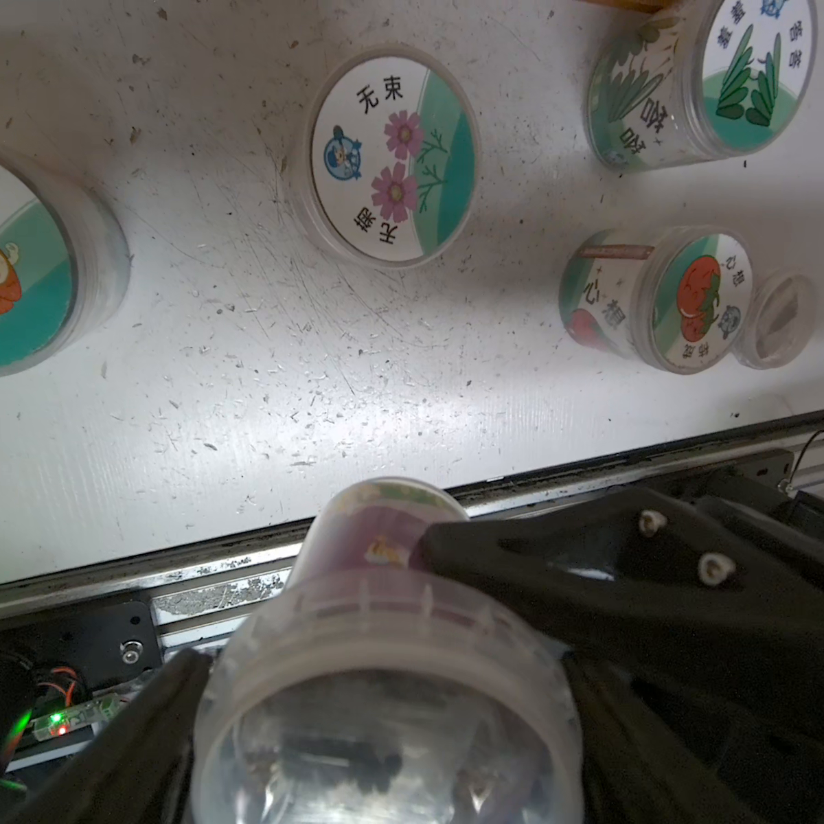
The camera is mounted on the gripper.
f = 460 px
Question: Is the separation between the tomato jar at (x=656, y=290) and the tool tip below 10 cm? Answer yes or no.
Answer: No

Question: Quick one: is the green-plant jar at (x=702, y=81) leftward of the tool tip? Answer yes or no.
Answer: No

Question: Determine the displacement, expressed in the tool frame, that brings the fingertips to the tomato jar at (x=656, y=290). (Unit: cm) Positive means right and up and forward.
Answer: [15.3, 2.8, 19.9]

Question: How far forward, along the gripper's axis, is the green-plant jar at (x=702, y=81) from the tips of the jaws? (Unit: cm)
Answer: 21.8

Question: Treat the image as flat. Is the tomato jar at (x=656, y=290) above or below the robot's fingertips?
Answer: Above

